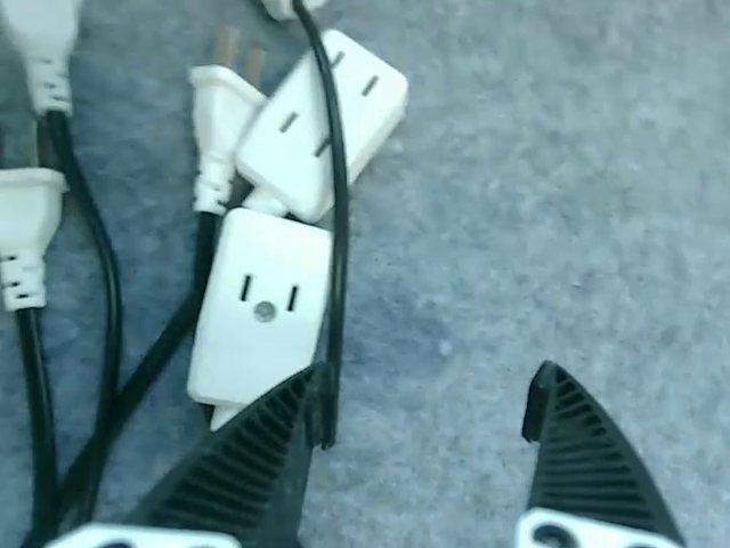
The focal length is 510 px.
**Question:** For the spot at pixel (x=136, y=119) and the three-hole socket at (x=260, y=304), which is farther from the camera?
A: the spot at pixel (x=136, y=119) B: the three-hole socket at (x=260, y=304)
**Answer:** A

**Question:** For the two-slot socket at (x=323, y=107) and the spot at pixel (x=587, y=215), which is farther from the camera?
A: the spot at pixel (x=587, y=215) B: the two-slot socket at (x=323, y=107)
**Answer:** A

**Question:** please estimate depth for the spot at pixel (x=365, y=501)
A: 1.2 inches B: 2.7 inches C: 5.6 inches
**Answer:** C

